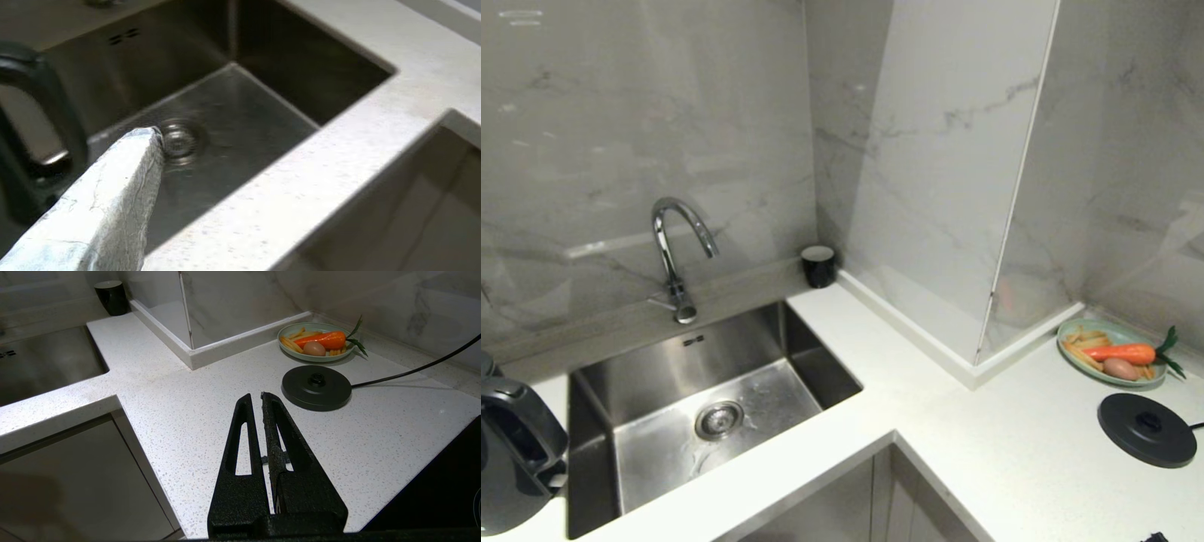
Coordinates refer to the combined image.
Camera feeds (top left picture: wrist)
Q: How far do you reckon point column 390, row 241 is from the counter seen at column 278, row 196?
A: About 538mm
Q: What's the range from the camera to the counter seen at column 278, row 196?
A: About 521mm
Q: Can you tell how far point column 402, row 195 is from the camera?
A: About 806mm
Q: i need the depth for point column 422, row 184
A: About 778mm
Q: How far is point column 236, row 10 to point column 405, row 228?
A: About 566mm
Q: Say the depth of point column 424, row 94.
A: About 641mm
